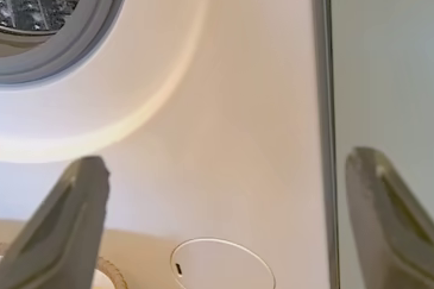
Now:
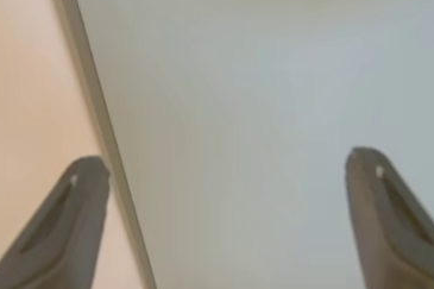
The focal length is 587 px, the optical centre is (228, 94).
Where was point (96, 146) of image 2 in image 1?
[316, 102]
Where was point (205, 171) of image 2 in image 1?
[406, 128]
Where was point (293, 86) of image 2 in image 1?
out of view
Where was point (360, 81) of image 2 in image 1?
out of view
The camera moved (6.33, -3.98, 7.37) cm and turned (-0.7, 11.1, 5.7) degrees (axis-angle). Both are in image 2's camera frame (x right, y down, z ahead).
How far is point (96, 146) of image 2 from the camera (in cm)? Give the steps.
In image 1: (316, 102)
Lens distortion: small
Without the rotation = (316, 102) rotated by (0.7, -11.1, -5.7) degrees = (202, 92)
Shift in x = 202 − 96 = 106 px
Pixels from centre = 202 − 228 = -26 px
Depth = (focal length × move right − pixels from centre × move ahead) / shift = (587 × 6.33 − (-26) × 7.37) / 106 = (3715.71 − (-191.62)) / 106 = 3907.33 / 106 = 36.9 cm
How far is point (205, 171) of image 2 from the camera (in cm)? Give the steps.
In image 1: (406, 128)
Lens distortion: small
Without the rotation = (406, 128) rotated by (0.7, -11.1, -5.7) degrees = (289, 108)
Shift in x = 289 − 205 = 84 px
Pixels from centre = 289 − 228 = 61 px
Depth = (focal length × move right − pixels from centre × move ahead) / shift = (587 × 6.33 − 61 × 7.37) / 84 = (3715.71 − 449.57) / 84 = 3266.14 / 84 = 38.9 cm
